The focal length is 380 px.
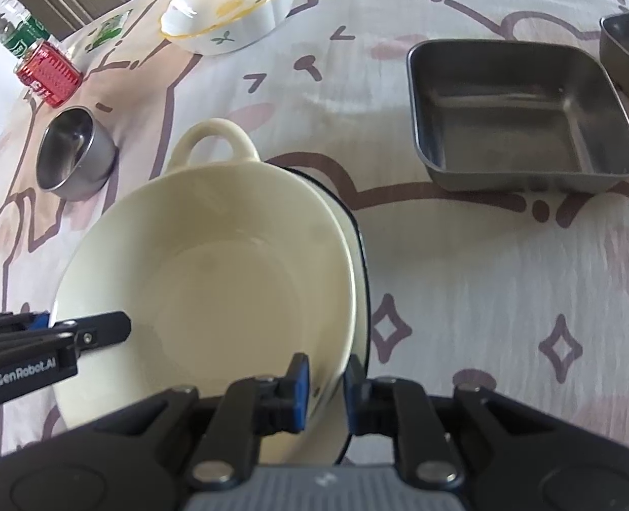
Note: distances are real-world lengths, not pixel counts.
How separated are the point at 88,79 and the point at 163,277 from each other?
1.291 ft

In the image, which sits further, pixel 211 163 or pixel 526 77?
pixel 526 77

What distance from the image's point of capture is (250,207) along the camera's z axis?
0.191 m

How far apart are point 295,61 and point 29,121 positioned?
45.9 cm

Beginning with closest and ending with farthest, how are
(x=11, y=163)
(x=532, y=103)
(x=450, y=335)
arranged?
(x=450, y=335), (x=532, y=103), (x=11, y=163)

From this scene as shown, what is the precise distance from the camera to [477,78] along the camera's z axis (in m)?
0.227

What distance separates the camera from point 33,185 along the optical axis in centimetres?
37.0

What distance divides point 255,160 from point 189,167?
3.9 cm

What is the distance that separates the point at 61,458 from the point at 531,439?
8.8 centimetres

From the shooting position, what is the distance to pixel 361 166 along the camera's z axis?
0.814 feet

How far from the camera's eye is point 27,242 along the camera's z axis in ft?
1.110

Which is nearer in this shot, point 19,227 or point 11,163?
point 19,227

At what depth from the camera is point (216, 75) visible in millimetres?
324

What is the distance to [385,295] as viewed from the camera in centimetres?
21.6

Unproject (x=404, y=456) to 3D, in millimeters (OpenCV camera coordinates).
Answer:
(16, 36, 59)

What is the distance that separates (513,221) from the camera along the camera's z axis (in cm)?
20.8

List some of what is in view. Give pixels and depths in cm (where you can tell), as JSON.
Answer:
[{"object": "plate", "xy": [363, 282]}, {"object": "patterned tablecloth", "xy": [553, 312], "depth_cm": 18.5}]

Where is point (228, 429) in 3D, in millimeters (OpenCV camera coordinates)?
(-17, 34, 67)
